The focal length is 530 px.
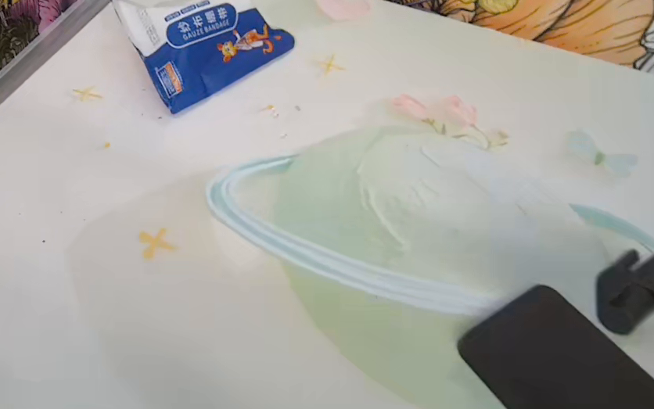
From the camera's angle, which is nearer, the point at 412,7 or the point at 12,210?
the point at 12,210

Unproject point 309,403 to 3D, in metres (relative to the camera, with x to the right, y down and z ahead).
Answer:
(-0.012, 0.088, 0.266)

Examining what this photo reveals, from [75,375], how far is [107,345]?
0.020 meters

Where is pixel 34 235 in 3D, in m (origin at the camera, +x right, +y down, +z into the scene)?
(-0.167, 0.018, 0.273)

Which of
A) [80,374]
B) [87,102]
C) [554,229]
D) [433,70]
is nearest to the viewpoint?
[80,374]

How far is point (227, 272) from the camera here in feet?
0.968

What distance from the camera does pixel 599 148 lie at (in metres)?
0.448

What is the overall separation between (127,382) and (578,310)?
0.245m

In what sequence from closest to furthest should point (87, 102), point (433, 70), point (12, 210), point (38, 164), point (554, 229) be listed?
point (12, 210)
point (38, 164)
point (87, 102)
point (554, 229)
point (433, 70)

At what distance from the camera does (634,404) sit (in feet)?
1.015

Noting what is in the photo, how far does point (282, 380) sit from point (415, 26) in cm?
34.4

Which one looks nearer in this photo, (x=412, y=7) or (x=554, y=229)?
(x=554, y=229)

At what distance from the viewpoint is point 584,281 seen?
36.3 cm

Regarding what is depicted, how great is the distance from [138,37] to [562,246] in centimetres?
29.8

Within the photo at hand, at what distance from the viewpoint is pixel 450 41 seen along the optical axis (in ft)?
1.641

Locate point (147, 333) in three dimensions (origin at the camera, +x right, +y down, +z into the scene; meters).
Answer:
(-0.092, 0.062, 0.260)

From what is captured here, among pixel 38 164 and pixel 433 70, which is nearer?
pixel 38 164

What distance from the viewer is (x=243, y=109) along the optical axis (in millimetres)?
381

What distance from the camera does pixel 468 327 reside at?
1.047ft

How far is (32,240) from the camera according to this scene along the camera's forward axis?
0.271 meters

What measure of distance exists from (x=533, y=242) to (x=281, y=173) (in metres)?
0.156

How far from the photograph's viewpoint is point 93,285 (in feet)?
0.873

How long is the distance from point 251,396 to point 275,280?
64 mm
